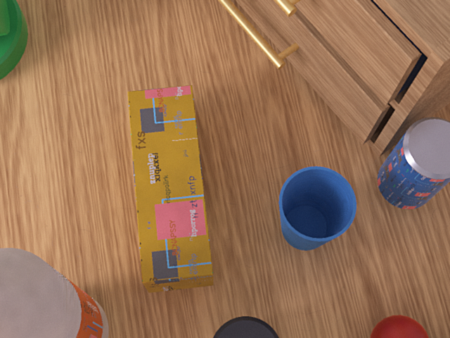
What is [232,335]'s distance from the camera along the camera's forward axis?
0.608 m

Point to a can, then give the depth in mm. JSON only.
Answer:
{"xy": [417, 165], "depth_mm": 662}

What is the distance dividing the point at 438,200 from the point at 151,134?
0.337 metres

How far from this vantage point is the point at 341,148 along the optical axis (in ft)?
2.611

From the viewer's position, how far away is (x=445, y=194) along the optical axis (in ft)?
2.557

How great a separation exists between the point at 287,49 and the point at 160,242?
261 mm

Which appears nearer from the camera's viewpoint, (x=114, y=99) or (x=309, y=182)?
(x=309, y=182)

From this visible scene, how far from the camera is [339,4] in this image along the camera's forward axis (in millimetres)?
630

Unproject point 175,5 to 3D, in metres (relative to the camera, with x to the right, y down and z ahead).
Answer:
(-0.063, -0.207, 0.854)

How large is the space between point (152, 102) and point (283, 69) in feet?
0.606

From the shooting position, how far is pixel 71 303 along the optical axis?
0.541 meters

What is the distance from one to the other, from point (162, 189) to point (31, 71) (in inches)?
9.88

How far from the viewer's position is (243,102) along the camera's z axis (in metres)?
0.813

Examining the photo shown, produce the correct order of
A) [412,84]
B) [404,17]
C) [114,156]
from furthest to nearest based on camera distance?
1. [114,156]
2. [412,84]
3. [404,17]

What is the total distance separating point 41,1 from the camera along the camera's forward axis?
85.4cm

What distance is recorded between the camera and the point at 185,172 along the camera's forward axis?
70.9 cm

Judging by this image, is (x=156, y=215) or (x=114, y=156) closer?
(x=156, y=215)

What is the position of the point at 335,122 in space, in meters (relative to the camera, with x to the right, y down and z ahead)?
(0.132, -0.056, 0.806)
